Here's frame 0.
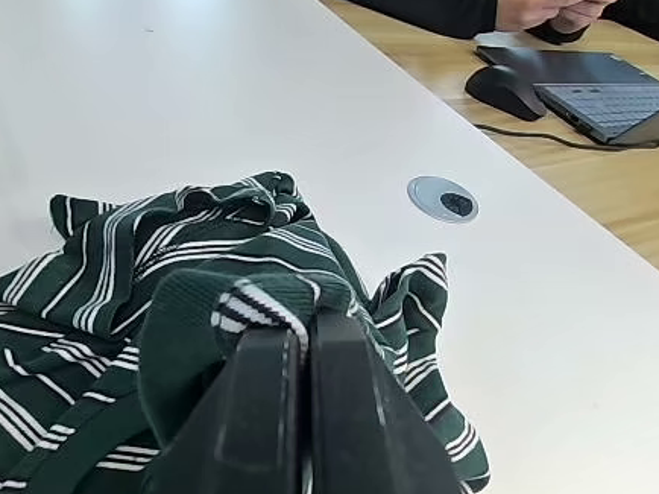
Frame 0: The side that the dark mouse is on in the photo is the right.
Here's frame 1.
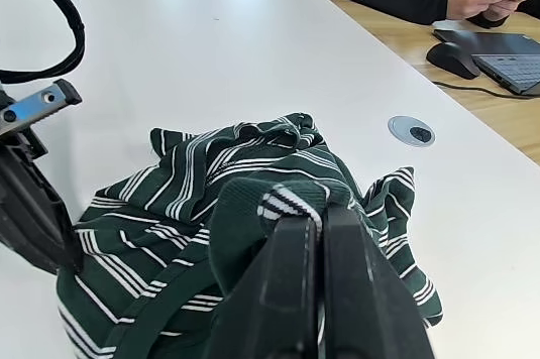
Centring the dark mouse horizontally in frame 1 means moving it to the left.
